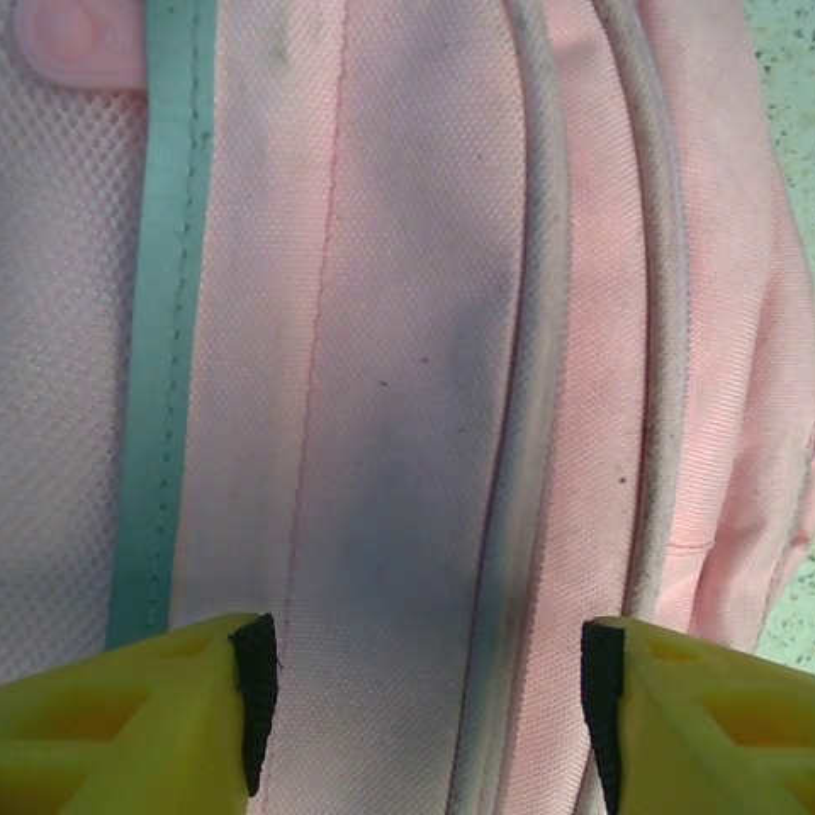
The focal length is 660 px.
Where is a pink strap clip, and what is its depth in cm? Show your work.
Position in the image: (84, 43)
Opposite edges: (19, 45), (143, 45)
Span in pixels = 143 - 19 = 124 px
Real span ≈ 1.6 cm
Distance from the camera = focal length × real span / span in pixels = 660 × 1.6 / 124 = 8.5 cm
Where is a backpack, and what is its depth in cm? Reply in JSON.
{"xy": [401, 331], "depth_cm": 9.8}
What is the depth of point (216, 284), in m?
0.094
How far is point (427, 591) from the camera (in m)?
0.105
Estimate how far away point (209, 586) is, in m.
0.101
